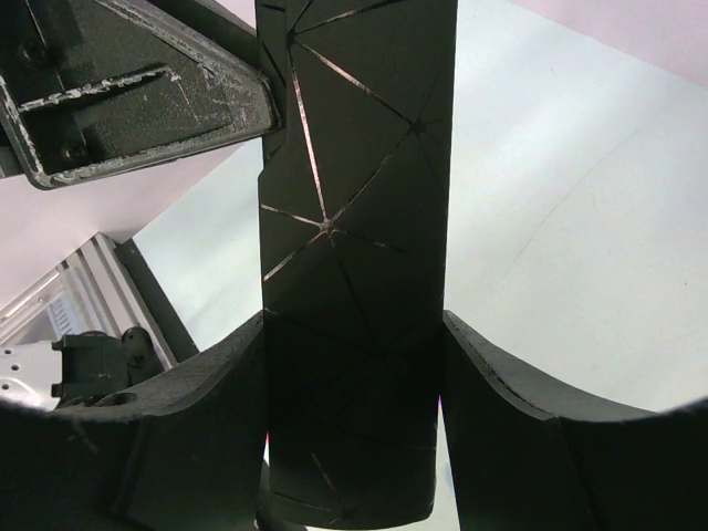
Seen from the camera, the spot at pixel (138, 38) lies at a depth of 4.6 inches.
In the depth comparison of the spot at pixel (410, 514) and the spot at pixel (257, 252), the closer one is the spot at pixel (410, 514).
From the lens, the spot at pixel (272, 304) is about 4.9 inches away.
